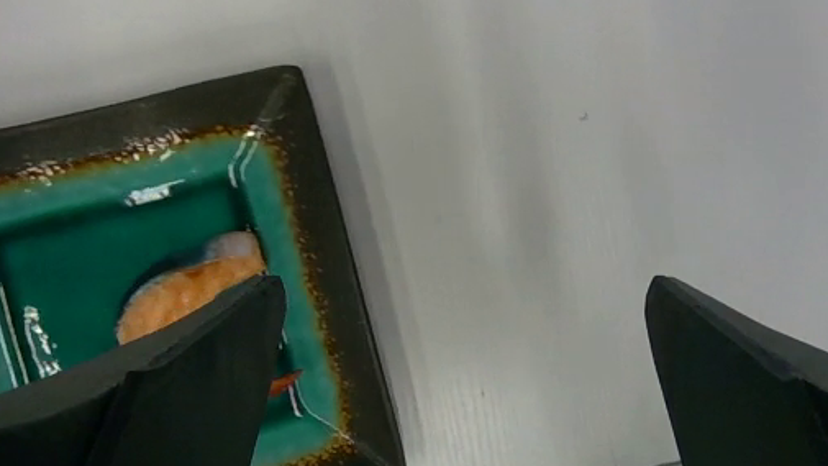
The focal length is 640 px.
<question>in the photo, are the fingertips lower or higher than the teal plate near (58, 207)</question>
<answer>lower</answer>
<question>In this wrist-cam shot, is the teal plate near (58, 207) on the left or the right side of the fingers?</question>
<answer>left</answer>
